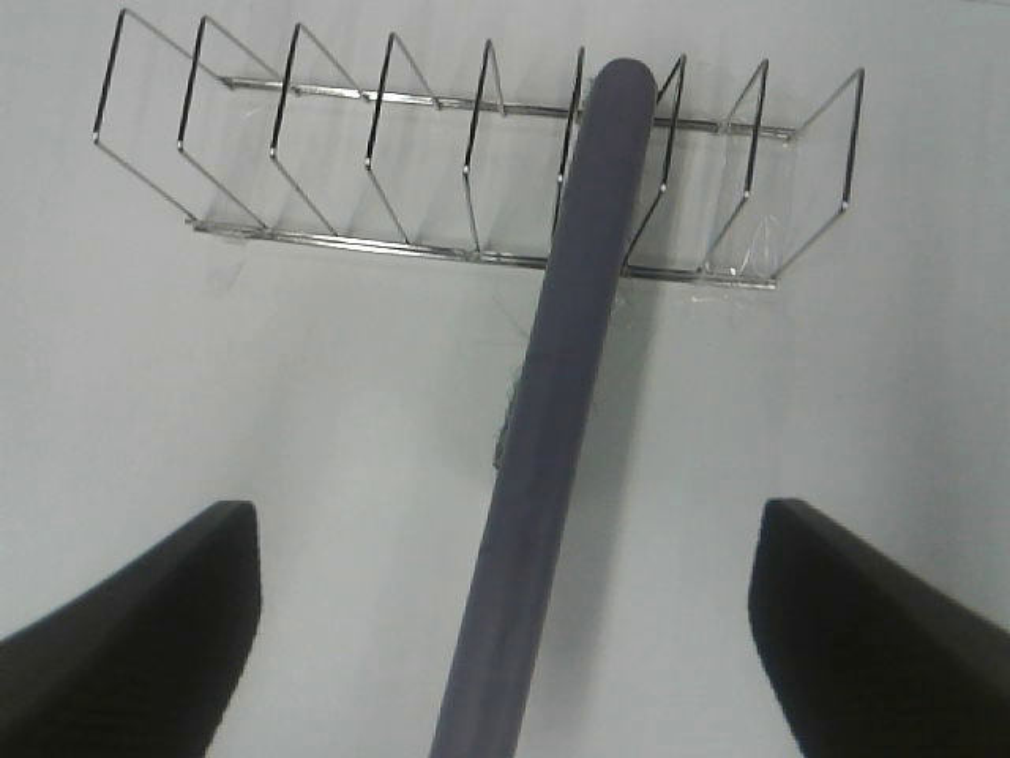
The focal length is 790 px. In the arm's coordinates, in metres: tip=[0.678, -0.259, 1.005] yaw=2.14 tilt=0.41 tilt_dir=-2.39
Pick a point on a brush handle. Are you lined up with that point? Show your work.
Brush handle: pixel (559, 395)
Spot straight below the gripper: (529, 457)
Gap right in the picture ≈ 0.011 m
Gap up in the picture ≈ 0.021 m
Picture right, in the arm's axes = (cos(yaw), sin(yaw)) = (cos(2.14), sin(2.14)) = (-0.539, 0.842)
Picture up, in the arm's axes = (-sin(yaw), cos(yaw)) = (-0.842, -0.539)
Move = gap right * picture right + gap up * picture up = 0.011 * (-0.539, 0.842) + 0.021 * (-0.842, -0.539) = (-0.024, -0.002) m
Goal = tip + move = (0.678, -0.259) + (-0.024, -0.002) = (0.654, -0.261) m
Length of the move = sqrt((-0.024)^2 + (-0.002)^2) = 0.024 m
Lined up (within 0.02 m)? 0.024 >= 0.02, so no
